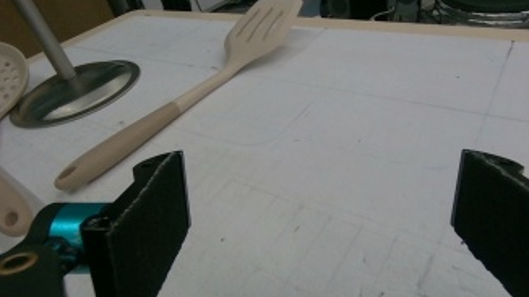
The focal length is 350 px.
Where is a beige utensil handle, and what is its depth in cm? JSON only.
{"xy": [125, 142], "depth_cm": 28.6}
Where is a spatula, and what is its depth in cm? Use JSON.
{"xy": [258, 31], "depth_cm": 38.6}
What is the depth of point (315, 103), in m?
0.306
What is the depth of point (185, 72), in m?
0.402
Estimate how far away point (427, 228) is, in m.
0.192
